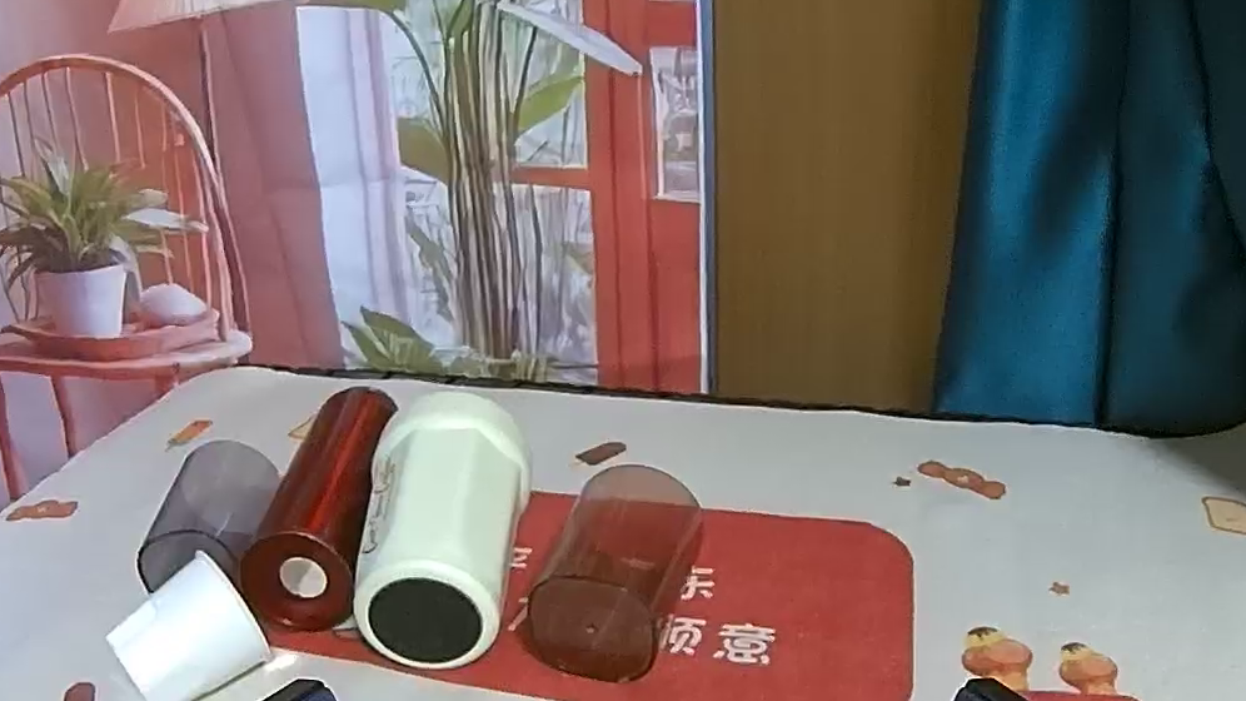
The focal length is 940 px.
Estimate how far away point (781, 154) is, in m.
0.75
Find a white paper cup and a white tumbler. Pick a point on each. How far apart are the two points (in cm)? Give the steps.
White paper cup: at (192, 634), depth ≈ 39.5 cm
White tumbler: at (449, 487), depth ≈ 44.7 cm
Offset in the image plane ≈ 13.5 cm
Depth offset = 44.7 − 39.5 = 5.2 cm
Distance = √(offset in the image plane² + depth offset²) = √(13.5² + 5.2²) = 14.5 cm
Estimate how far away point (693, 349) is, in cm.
92.5
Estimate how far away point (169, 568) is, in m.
0.45
